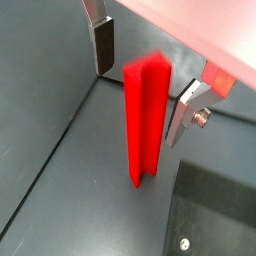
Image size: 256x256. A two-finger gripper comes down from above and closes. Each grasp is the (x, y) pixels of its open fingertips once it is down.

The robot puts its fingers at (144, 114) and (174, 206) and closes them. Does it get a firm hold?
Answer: No

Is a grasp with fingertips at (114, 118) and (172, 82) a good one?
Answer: Yes

